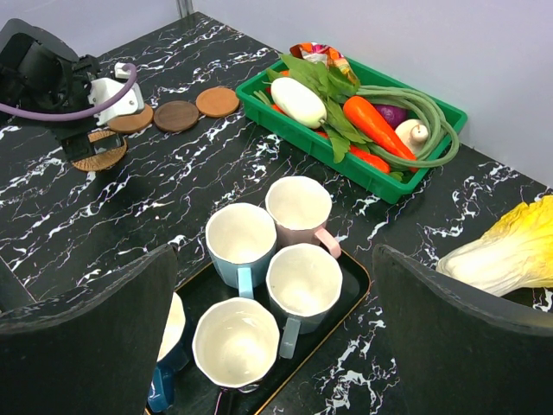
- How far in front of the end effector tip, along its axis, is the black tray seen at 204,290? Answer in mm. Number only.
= 137
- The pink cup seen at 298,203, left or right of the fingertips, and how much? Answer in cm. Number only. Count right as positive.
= 2.7
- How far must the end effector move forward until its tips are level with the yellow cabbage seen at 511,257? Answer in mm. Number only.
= 151
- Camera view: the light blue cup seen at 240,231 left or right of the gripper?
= left
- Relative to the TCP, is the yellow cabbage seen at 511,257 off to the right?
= yep
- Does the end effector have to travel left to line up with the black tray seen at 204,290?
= yep
